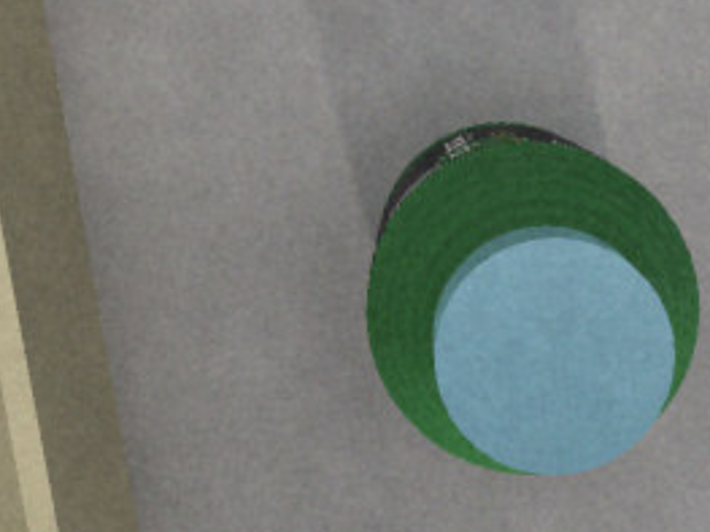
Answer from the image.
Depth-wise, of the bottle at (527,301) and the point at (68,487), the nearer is the bottle at (527,301).
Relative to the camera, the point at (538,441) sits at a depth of nineteen centimetres.
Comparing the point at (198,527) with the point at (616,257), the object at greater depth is the point at (198,527).
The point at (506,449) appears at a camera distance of nineteen centimetres.
